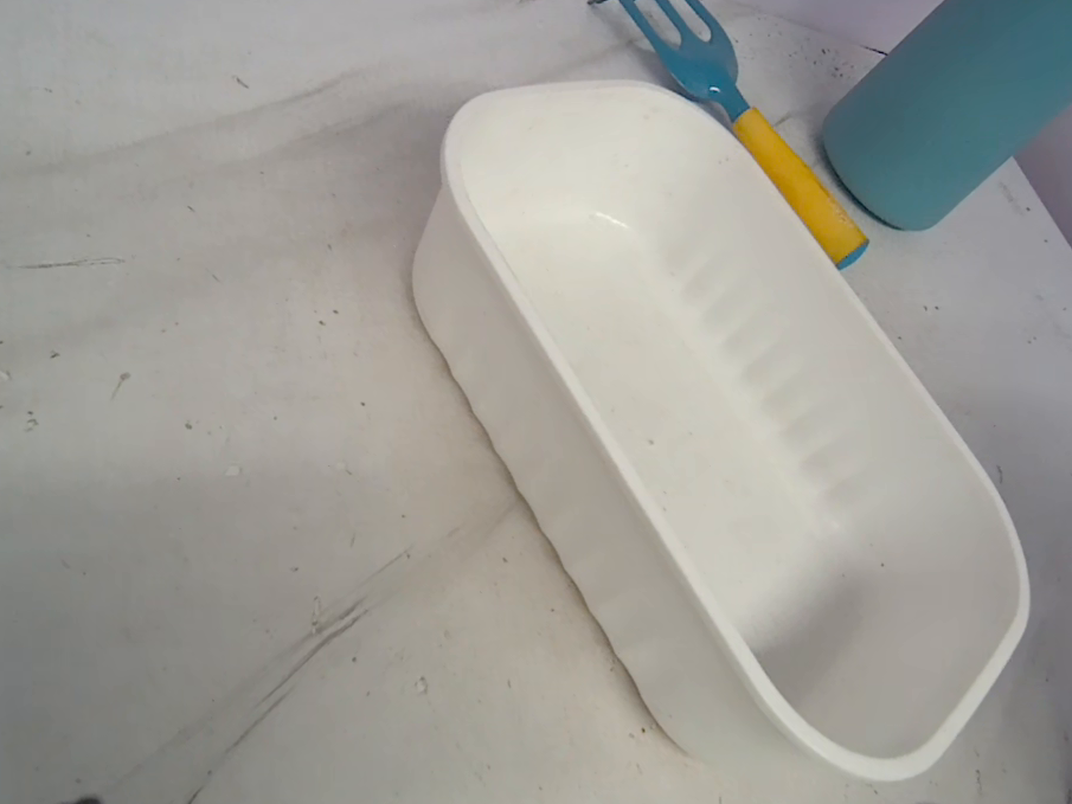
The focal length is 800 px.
- How long is the plain white plastic storage box?
- 24.4cm
- Give the depth of the plain white plastic storage box relative to the camera.
- 34.5cm
